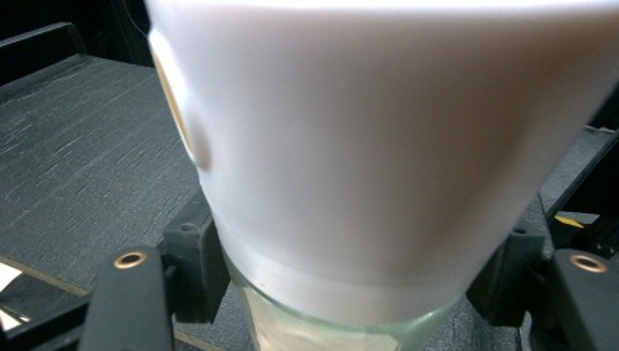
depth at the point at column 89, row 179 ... 7.5in
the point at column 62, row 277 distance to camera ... 5.6in
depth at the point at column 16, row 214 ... 6.6in
